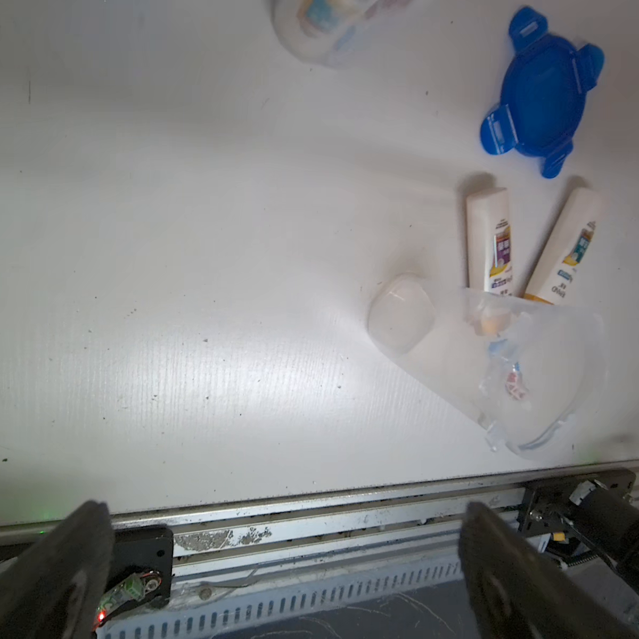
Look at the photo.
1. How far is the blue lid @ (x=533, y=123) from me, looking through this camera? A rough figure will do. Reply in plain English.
I'd say 30 cm.
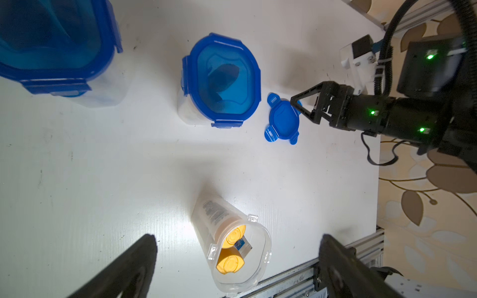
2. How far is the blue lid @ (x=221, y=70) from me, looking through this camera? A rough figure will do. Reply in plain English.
I'd say 17 cm.
